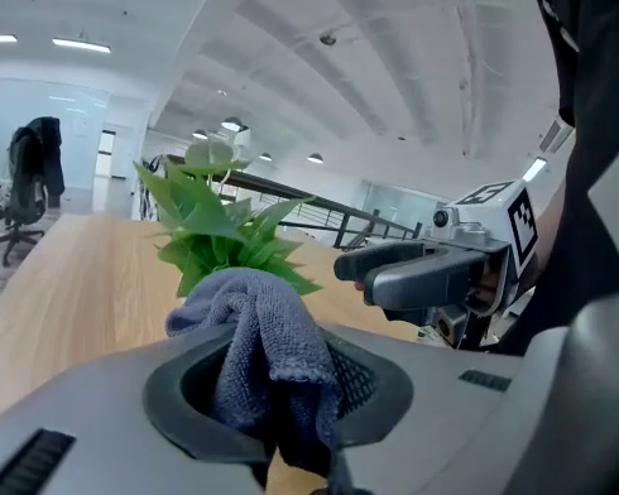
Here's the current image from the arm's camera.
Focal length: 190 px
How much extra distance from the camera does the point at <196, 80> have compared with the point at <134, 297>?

2.90 meters

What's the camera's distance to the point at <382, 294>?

0.12 meters

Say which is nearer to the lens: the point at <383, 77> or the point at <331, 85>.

the point at <383, 77>

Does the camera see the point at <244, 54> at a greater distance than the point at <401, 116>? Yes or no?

no

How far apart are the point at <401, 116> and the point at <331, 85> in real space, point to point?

1.93 meters

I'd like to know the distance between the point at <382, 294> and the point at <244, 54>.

4.70 meters

